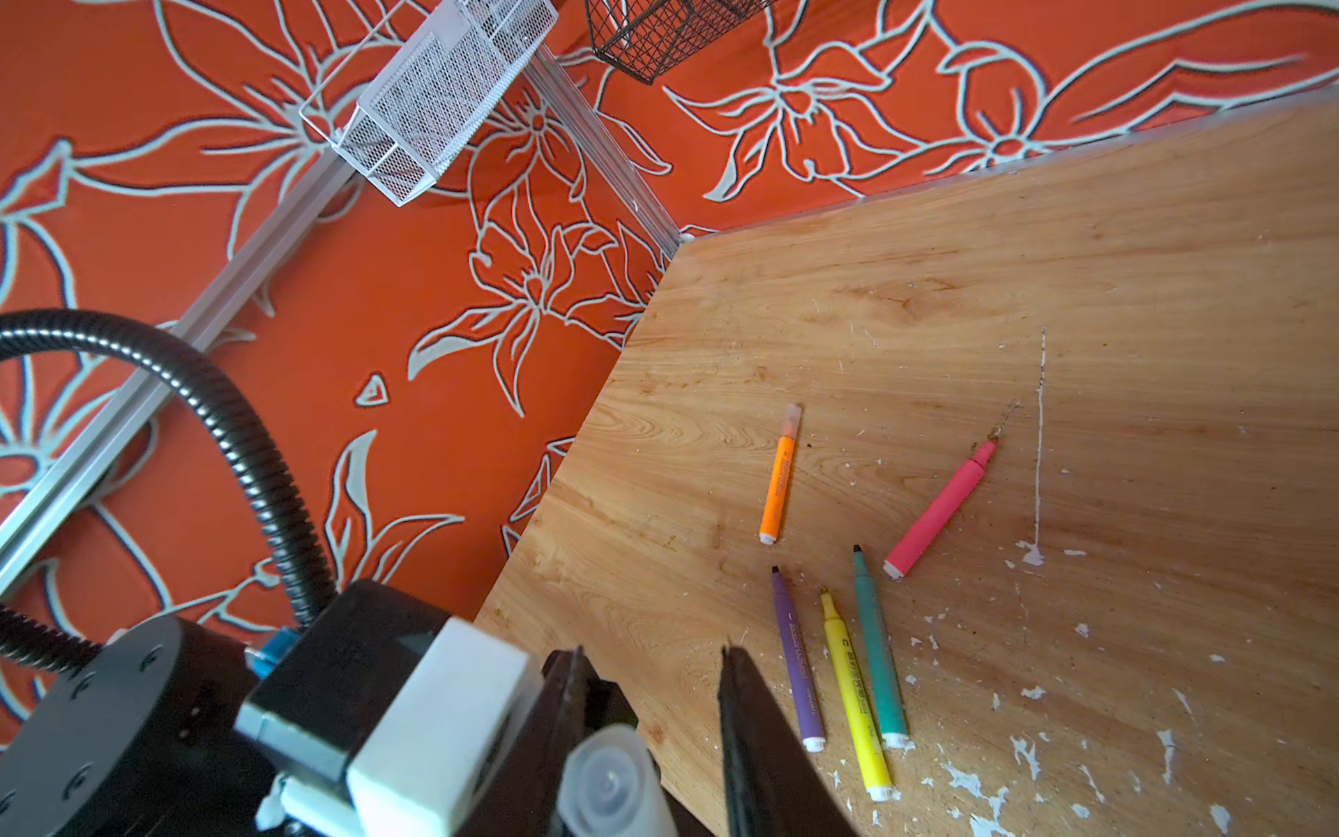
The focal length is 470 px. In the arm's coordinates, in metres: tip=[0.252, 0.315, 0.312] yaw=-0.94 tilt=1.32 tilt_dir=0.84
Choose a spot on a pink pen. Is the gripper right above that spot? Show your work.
Pink pen: at (927, 527)
Going straight down, the gripper lands at: (985, 814)
Gap right in the picture ≈ 0.034 m, after correcting for the viewing angle (in raw pixels, the point is left of the landing spot)
Gap up in the picture ≈ 0.148 m
Picture right, in the arm's axes = (cos(yaw), sin(yaw)) = (cos(-0.94), sin(-0.94)) = (0.590, -0.808)
Picture up, in the arm's axes = (-sin(yaw), cos(yaw)) = (0.808, 0.590)
Move = gap right * picture right + gap up * picture up = 0.034 * (0.590, -0.808) + 0.148 * (0.808, 0.590) = (0.140, 0.060) m
Target = tip + move = (0.252, 0.315) + (0.140, 0.060) = (0.392, 0.375) m
Length of the move = sqrt(0.140^2 + 0.060^2) = 0.152 m
Lined up (within 0.02 m)? 0.152 >= 0.02, so no
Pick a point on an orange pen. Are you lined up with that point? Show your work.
Orange pen: at (769, 530)
Going straight down, the gripper lands at: (985, 814)
Gap right in the picture ≈ -0.085 m
Gap up in the picture ≈ 0.189 m
Picture right, in the arm's axes = (cos(yaw), sin(yaw)) = (cos(-0.94), sin(-0.94)) = (0.590, -0.808)
Picture up, in the arm's axes = (-sin(yaw), cos(yaw)) = (0.808, 0.590)
Move = gap right * picture right + gap up * picture up = -0.085 * (0.590, -0.808) + 0.189 * (0.808, 0.590) = (0.103, 0.180) m
Target = tip + move = (0.252, 0.315) + (0.103, 0.180) = (0.355, 0.495) m
Length of the move = sqrt(0.103^2 + 0.180^2) = 0.207 m
Lined up (within 0.02 m)? 0.207 >= 0.02, so no
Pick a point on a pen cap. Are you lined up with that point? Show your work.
Pen cap: at (611, 797)
Going straight down, the gripper lands at: (985, 814)
Gap right in the picture ≈ 0.003 m
Gap up in the picture ≈ -0.020 m, after correcting for the viewing angle (in raw pixels, the point is above the landing spot)
Picture right, in the arm's axes = (cos(yaw), sin(yaw)) = (cos(-0.94), sin(-0.94)) = (0.590, -0.808)
Picture up, in the arm's axes = (-sin(yaw), cos(yaw)) = (0.808, 0.590)
Move = gap right * picture right + gap up * picture up = 0.003 * (0.590, -0.808) + (-0.020) * (0.808, 0.590) = (-0.014, -0.014) m
Target = tip + move = (0.252, 0.315) + (-0.014, -0.014) = (0.238, 0.301) m
Length of the move = sqrt((-0.014)^2 + (-0.014)^2) = 0.01980 m
Lined up (within 0.02 m)? 0.01980 < 0.02, so yes
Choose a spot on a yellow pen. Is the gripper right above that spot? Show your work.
Yellow pen: at (876, 777)
Going straight down, the gripper lands at: (985, 814)
Gap right in the picture ≈ -0.050 m
Gap up in the picture ≈ 0.019 m
Picture right, in the arm's axes = (cos(yaw), sin(yaw)) = (cos(-0.94), sin(-0.94)) = (0.590, -0.808)
Picture up, in the arm's axes = (-sin(yaw), cos(yaw)) = (0.808, 0.590)
Move = gap right * picture right + gap up * picture up = -0.050 * (0.590, -0.808) + 0.019 * (0.808, 0.590) = (-0.014, 0.052) m
Target = tip + move = (0.252, 0.315) + (-0.014, 0.052) = (0.238, 0.367) m
Length of the move = sqrt((-0.014)^2 + 0.052^2) = 0.054 m
Lined up (within 0.02 m)? 0.054 >= 0.02, so no
